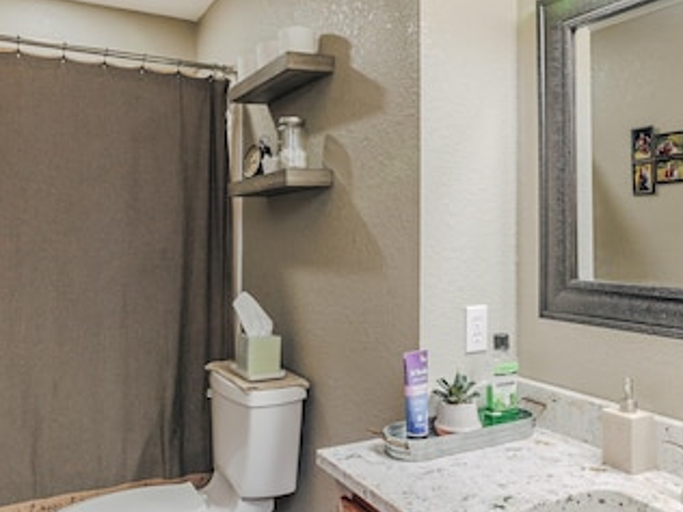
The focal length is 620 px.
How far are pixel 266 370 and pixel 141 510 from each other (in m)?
0.57

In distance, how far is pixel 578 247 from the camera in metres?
1.48

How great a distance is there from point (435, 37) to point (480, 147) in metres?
0.30

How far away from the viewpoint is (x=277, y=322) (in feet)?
7.48

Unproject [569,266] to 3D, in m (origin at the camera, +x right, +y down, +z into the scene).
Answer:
(0.54, 0.02, 1.48)

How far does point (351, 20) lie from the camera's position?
1.79 m

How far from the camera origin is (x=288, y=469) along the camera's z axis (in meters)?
2.03

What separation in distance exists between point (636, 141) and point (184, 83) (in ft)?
5.89

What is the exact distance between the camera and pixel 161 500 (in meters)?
2.05

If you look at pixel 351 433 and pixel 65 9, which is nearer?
pixel 351 433

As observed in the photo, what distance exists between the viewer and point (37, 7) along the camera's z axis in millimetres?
2972

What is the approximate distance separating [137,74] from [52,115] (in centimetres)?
35

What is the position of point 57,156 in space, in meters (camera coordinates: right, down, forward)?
(-1.06, -0.37, 2.33)

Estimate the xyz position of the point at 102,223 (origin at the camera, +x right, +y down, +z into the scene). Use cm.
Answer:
(-91, -13, 239)

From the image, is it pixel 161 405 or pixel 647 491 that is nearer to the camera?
pixel 647 491

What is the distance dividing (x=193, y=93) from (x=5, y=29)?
3.67 feet

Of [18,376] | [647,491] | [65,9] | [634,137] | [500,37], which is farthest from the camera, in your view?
[65,9]

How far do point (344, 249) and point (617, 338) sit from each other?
0.78 m

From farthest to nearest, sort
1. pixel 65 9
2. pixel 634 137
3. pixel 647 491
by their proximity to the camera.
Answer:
pixel 65 9 → pixel 634 137 → pixel 647 491

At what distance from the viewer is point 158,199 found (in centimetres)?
248

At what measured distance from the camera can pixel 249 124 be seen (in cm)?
261

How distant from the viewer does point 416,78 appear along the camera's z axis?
1.51 metres

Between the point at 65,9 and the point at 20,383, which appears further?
the point at 65,9
